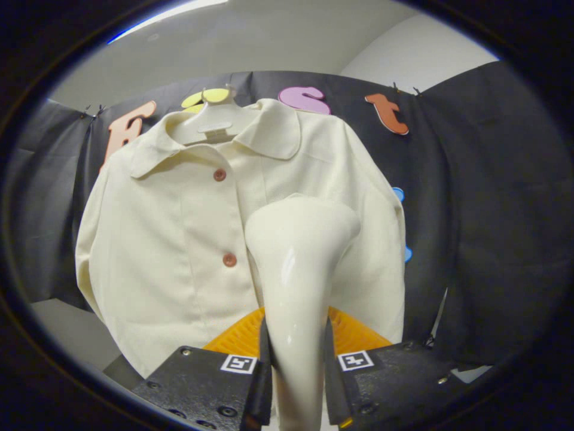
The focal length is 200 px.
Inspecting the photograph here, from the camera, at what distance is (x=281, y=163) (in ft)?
0.667

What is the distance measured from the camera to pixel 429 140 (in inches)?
25.90

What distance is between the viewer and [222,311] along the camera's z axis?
154mm

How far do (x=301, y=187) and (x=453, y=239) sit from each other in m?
0.799

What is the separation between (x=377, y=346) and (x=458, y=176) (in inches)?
36.69

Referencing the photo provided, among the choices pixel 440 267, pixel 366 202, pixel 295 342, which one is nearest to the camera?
pixel 295 342

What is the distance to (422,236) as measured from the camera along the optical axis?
0.573 metres

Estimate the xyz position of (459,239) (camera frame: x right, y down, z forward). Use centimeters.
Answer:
(72.6, 10.8, 58.3)

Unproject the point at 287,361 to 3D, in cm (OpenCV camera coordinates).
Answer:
(-0.1, 9.7, 8.3)

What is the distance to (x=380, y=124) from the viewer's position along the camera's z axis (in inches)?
25.24

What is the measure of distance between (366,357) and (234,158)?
8.33 inches

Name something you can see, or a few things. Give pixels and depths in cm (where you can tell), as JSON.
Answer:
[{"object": "hanger", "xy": [208, 123]}, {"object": "steamer", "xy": [296, 269], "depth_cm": 11.4}, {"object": "shirt", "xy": [174, 239], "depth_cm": 16.5}]

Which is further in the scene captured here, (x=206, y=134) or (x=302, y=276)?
(x=206, y=134)

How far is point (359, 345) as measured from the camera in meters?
0.074

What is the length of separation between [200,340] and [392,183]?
2.281 feet

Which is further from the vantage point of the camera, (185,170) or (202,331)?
(185,170)

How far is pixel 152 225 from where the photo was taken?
16.5 cm

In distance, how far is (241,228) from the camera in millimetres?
175
